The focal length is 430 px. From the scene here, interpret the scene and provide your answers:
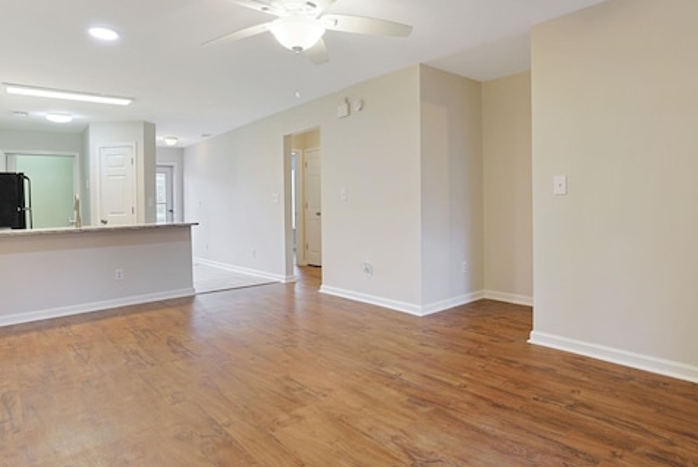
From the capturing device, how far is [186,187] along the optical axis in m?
9.60

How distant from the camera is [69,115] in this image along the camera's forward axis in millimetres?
6396

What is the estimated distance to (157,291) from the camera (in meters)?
5.32

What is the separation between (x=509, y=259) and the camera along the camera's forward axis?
15.0ft

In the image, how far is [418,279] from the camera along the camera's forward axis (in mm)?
4193

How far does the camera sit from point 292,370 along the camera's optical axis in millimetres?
2968

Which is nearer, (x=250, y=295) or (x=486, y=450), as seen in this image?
(x=486, y=450)

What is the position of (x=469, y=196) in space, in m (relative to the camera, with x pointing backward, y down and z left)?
(-4.58, -0.41, -1.33)

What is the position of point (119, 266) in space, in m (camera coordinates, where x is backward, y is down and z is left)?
(-5.06, 0.35, 2.52)

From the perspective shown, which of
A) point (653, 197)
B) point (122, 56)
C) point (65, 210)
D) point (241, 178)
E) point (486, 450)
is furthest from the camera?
point (65, 210)

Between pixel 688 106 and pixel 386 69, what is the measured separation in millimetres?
2605

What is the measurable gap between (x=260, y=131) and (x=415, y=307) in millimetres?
3905

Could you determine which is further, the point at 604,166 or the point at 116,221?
the point at 116,221

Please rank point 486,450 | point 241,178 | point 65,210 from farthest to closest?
point 65,210 → point 241,178 → point 486,450

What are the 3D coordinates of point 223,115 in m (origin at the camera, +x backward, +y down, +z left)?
(-6.34, -1.73, 1.80)

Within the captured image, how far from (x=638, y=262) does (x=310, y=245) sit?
578 centimetres

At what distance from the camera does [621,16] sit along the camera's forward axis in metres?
2.60

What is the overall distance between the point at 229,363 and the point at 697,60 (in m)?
3.55

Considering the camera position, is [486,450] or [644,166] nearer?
[486,450]

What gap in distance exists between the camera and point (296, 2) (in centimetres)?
214

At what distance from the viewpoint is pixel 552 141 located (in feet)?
10.00

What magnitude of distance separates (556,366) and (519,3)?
95.6 inches

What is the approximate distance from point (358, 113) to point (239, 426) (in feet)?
11.2
